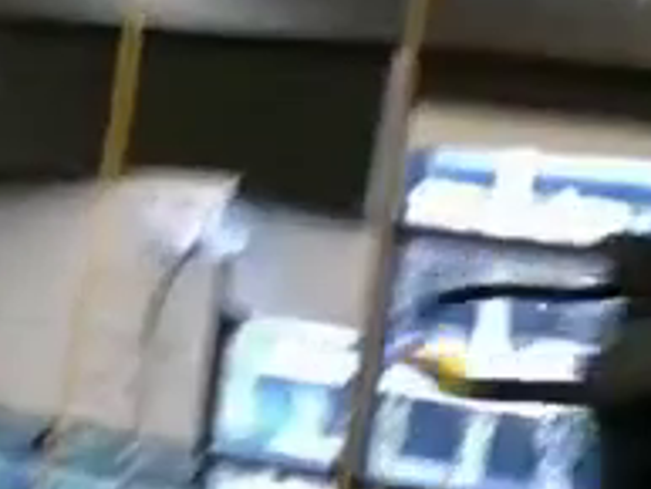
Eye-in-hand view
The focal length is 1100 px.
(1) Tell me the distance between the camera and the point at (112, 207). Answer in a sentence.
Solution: Its depth is about 3.66 metres.
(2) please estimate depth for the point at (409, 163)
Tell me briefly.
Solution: 3.54 metres.
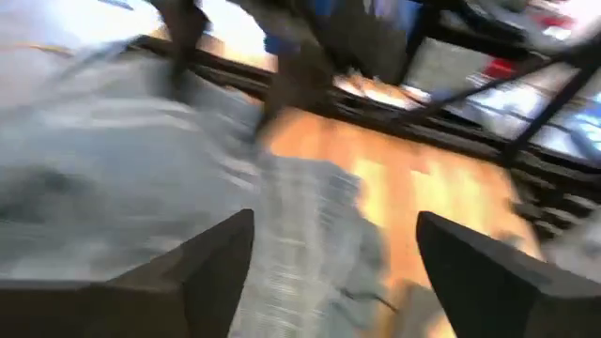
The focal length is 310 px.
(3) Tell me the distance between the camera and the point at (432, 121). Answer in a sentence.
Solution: Its depth is about 0.58 metres.
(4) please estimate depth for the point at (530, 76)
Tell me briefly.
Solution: 0.46 metres.
